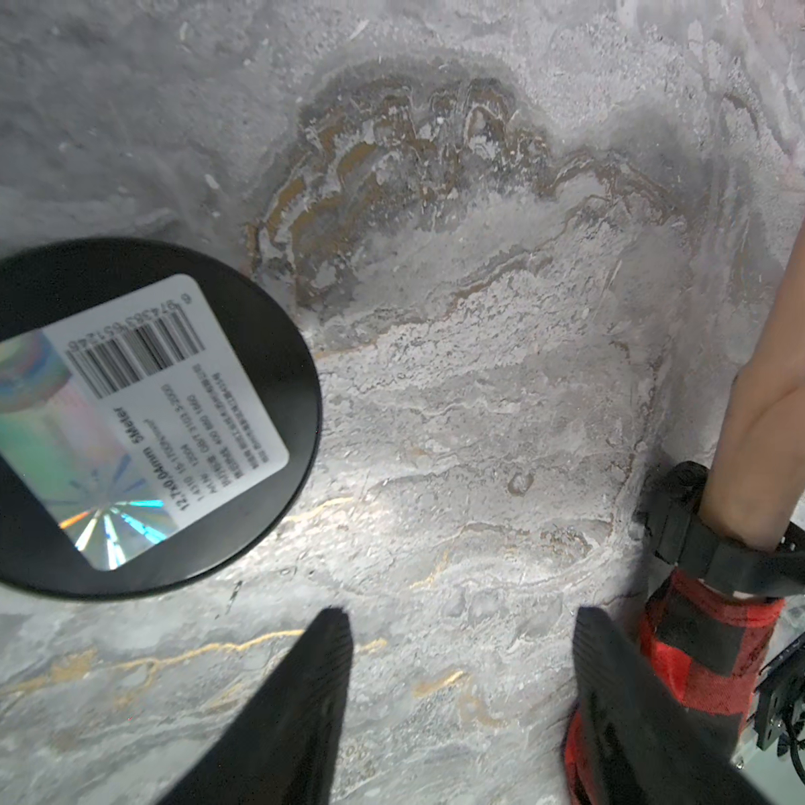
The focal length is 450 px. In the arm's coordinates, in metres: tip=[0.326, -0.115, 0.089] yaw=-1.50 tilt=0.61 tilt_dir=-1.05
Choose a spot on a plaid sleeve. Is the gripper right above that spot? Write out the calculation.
Plaid sleeve: at (704, 632)
Where the gripper would land: (348, 490)
Error right in the picture ≈ 0.169 m
Error up in the picture ≈ -0.101 m
Picture right, in the arm's axes = (cos(yaw), sin(yaw)) = (cos(-1.50), sin(-1.50)) = (0.071, -0.997)
Picture up, in the arm's axes = (-sin(yaw), cos(yaw)) = (0.997, 0.071)
Move = error right × picture right + error up × picture up = 0.169 × (0.071, -0.997) + (-0.101) × (0.997, 0.071) = (-0.089, -0.176) m
New position = tip + move = (0.326, -0.115) + (-0.089, -0.176) = (0.237, -0.291) m
Distance to move = √((-0.089)² + (-0.176)²) = 0.197 m
Lined up (within 0.02 m)? 0.197 ≥ 0.02, so no
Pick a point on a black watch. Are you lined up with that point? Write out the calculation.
Black watch: at (736, 568)
Where the gripper would land: (348, 490)
Error right in the picture ≈ 0.173 m
Error up in the picture ≈ -0.062 m
Picture right, in the arm's axes = (cos(yaw), sin(yaw)) = (cos(-1.50), sin(-1.50)) = (0.071, -0.997)
Picture up, in the arm's axes = (-sin(yaw), cos(yaw)) = (0.997, 0.071)
Move = error right × picture right + error up × picture up = 0.173 × (0.071, -0.997) + (-0.062) × (0.997, 0.071) = (-0.050, -0.177) m
New position = tip + move = (0.326, -0.115) + (-0.050, -0.177) = (0.276, -0.292) m
Distance to move = √((-0.050)² + (-0.177)²) = 0.184 m
Lined up (within 0.02 m)? 0.184 ≥ 0.02, so no
